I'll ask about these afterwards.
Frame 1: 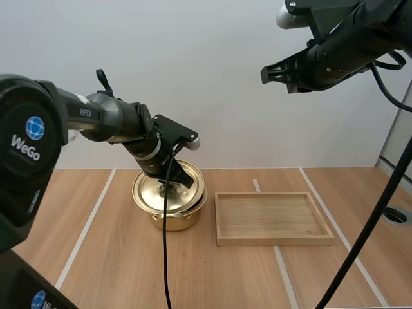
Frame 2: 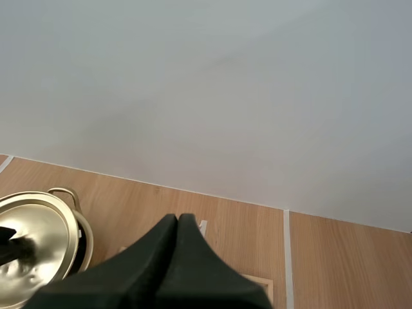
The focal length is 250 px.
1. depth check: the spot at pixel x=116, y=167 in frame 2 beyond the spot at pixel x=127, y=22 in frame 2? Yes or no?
yes
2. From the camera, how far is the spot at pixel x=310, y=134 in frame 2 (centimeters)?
36.5
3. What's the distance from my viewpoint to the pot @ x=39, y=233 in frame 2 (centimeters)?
35.4
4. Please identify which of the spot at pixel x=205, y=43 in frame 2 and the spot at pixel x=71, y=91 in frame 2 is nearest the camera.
spot at pixel x=205, y=43 in frame 2
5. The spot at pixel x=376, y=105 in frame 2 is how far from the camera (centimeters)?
31.0
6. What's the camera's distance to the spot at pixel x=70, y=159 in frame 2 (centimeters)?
52.6
